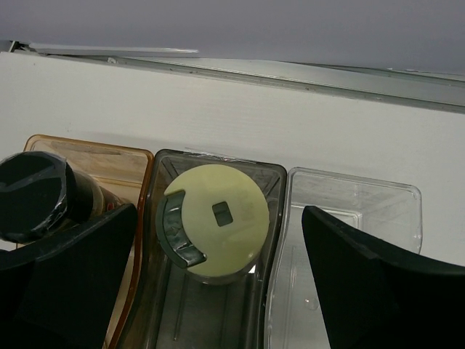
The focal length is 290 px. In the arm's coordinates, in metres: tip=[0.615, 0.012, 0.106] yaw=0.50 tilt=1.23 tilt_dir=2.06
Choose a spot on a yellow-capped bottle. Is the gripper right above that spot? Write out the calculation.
Yellow-capped bottle: at (213, 222)
Spot straight below the gripper: (218, 211)
Gap right in the picture ~ -0.002 m
Gap up in the picture ~ -0.012 m
Picture right, in the arm's axes = (cos(yaw), sin(yaw)) = (cos(0.50), sin(0.50)) = (0.878, 0.479)
Picture up, in the arm's axes = (-sin(yaw), cos(yaw)) = (-0.479, 0.878)
Move = gap right * picture right + gap up * picture up = -0.002 * (0.878, 0.479) + (-0.012) * (-0.479, 0.878) = (0.004, -0.011) m
Target = tip + move = (0.615, 0.012) + (0.004, -0.011) = (0.619, 0.001) m
Distance to move = sqrt(0.004**2 + (-0.011)**2) = 0.012 m
Lined up (within 0.02 m)? 0.012 < 0.02, so yes
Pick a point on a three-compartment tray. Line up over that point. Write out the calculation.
Three-compartment tray: at (149, 174)
Spot straight below the gripper: (218, 211)
Gap right in the picture ~ -0.042 m
Gap up in the picture ~ 0.024 m
Picture right, in the arm's axes = (cos(yaw), sin(yaw)) = (cos(0.50), sin(0.50)) = (0.878, 0.479)
Picture up, in the arm's axes = (-sin(yaw), cos(yaw)) = (-0.479, 0.878)
Move = gap right * picture right + gap up * picture up = -0.042 * (0.878, 0.479) + 0.024 * (-0.479, 0.878) = (-0.048, 0.001) m
Target = tip + move = (0.615, 0.012) + (-0.048, 0.001) = (0.567, 0.013) m
Distance to move = sqrt((-0.048)**2 + 0.001**2) = 0.048 m
Already lined up (within 0.02 m)? 0.048 >= 0.02, so no
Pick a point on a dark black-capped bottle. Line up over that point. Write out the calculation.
Dark black-capped bottle: at (33, 195)
Spot straight below the gripper: (218, 211)
Gap right in the picture ~ -0.080 m
Gap up in the picture ~ -0.002 m
Picture right, in the arm's axes = (cos(yaw), sin(yaw)) = (cos(0.50), sin(0.50)) = (0.878, 0.479)
Picture up, in the arm's axes = (-sin(yaw), cos(yaw)) = (-0.479, 0.878)
Move = gap right * picture right + gap up * picture up = -0.080 * (0.878, 0.479) + (-0.002) * (-0.479, 0.878) = (-0.069, -0.040) m
Target = tip + move = (0.615, 0.012) + (-0.069, -0.040) = (0.546, -0.028) m
Distance to move = sqrt((-0.069)**2 + (-0.040)**2) = 0.080 m
Already lined up (within 0.02 m)? 0.080 >= 0.02, so no
